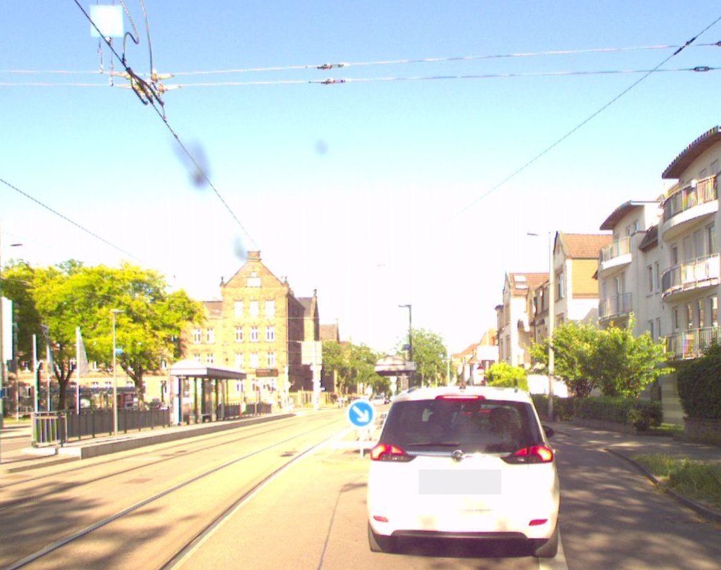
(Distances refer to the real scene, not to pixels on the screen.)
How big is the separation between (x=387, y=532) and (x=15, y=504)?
7544mm

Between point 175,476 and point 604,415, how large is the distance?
17.8 meters

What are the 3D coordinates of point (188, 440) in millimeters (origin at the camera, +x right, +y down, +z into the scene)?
(-6236, 5751, 24876)

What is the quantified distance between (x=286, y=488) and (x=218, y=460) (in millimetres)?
5858

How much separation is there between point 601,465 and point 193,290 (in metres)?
49.4

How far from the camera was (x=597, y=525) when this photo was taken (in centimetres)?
730

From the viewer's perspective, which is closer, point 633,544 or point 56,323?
point 633,544

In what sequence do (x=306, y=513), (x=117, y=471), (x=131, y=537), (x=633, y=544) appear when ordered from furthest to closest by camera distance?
(x=117, y=471)
(x=306, y=513)
(x=131, y=537)
(x=633, y=544)

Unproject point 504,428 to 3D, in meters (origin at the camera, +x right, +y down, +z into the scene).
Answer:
(1.29, 1.25, 5.72)

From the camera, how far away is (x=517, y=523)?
5.48 m

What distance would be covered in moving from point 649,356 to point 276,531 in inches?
973

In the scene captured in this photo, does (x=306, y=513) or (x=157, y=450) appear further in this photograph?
(x=157, y=450)

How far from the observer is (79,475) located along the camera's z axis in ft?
46.9

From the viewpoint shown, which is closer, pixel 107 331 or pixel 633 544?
pixel 633 544

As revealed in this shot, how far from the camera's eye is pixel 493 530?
5.47 m

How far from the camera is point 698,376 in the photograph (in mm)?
16968

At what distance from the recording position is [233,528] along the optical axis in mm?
7787

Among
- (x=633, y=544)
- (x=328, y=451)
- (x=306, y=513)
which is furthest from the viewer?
(x=328, y=451)

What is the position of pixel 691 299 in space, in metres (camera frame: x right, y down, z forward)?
(13.91, 0.61, 27.10)

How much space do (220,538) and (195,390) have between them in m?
29.8

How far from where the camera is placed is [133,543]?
7.10 m

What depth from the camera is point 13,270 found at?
216 ft

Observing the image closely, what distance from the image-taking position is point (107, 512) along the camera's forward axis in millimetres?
9185
